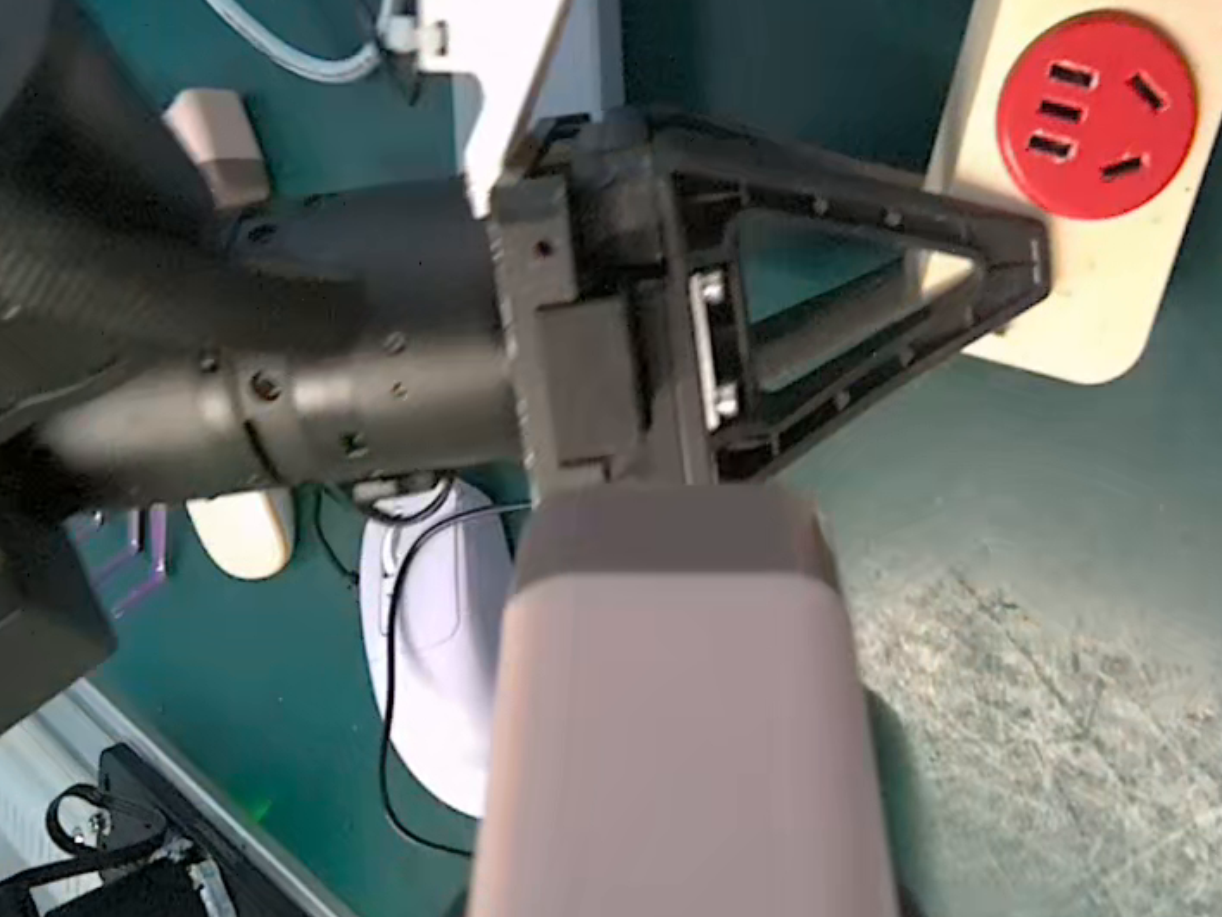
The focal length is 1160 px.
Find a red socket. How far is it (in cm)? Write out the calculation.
Location: (1098, 118)
Edges: (1053, 28), (1141, 205)
Apparent size = sqrt((1141 - 1053)^2 + (205 - 28)^2) = 198 px
True size ≈ 3.5 cm
Depth = focal length * true size / apparent size = 1160 * 3.5 / 198 = 20.5 cm
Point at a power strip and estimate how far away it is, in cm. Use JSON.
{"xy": [1126, 287], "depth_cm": 22.1}
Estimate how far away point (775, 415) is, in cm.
21.6
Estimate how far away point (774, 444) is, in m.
0.22
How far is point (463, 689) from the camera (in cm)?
36.2
